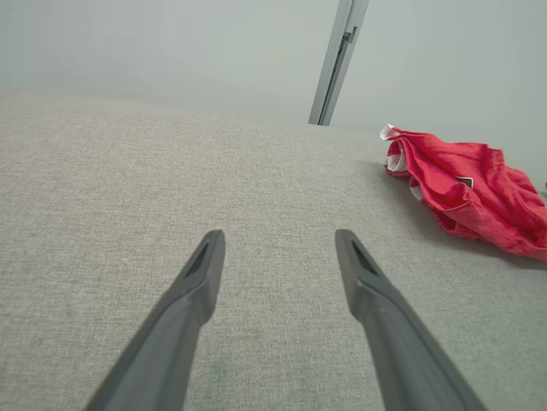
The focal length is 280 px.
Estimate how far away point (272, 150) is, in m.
0.333
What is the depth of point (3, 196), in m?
0.198
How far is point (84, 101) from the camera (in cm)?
36.8
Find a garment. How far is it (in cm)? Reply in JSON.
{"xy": [513, 218], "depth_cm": 25.4}
